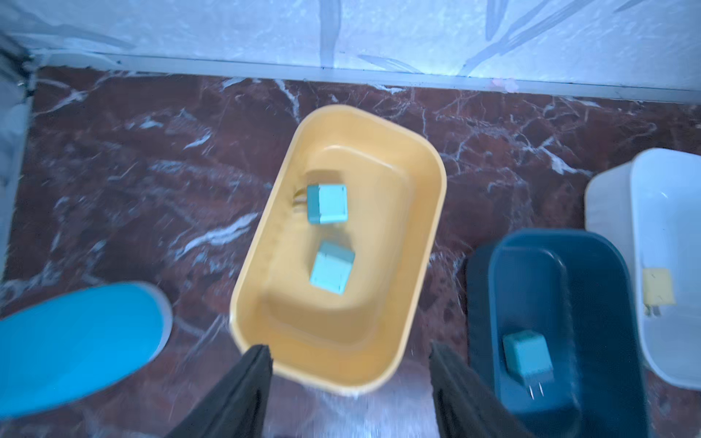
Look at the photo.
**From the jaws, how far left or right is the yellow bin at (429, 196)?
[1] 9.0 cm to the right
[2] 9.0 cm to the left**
[1]

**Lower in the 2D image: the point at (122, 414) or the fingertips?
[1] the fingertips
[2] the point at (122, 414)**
[2]

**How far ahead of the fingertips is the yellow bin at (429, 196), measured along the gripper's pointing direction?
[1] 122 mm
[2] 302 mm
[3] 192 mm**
[3]

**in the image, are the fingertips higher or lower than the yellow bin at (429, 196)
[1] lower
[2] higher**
[1]

